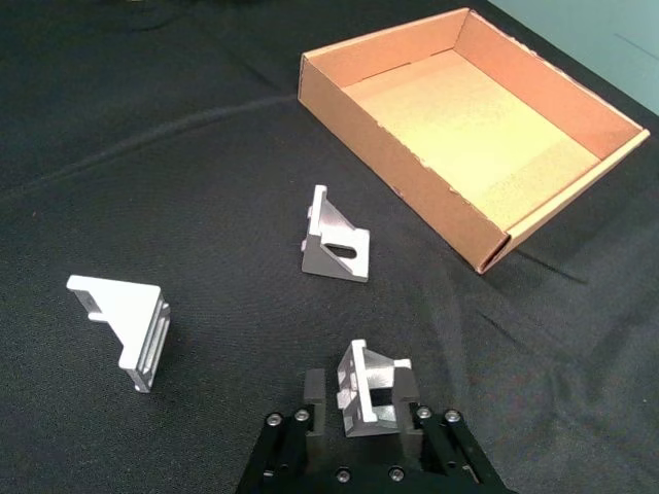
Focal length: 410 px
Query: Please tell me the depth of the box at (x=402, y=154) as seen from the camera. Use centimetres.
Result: The camera is 26.7 cm from the box at (x=402, y=154).
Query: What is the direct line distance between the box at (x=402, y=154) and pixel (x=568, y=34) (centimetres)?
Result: 63.5 cm
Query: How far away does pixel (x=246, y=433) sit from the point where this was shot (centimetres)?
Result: 18.8 cm or so.
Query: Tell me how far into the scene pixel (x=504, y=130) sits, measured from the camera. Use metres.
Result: About 0.354 m from the camera.
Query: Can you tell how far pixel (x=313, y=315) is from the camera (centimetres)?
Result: 22.7 cm from the camera.
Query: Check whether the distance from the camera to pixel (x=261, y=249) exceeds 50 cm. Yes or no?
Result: No
